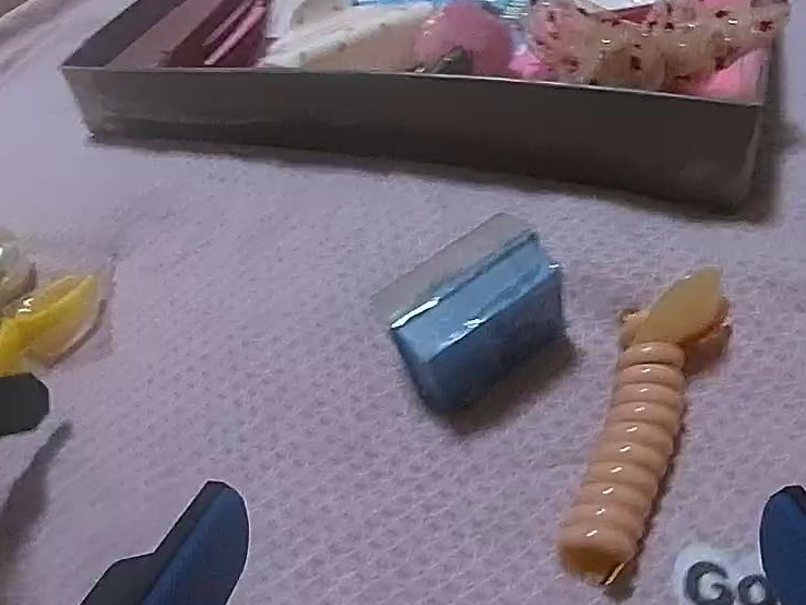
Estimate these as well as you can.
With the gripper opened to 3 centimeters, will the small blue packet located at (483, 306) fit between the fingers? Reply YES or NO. NO
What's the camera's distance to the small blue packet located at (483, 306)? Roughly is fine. approx. 6 inches
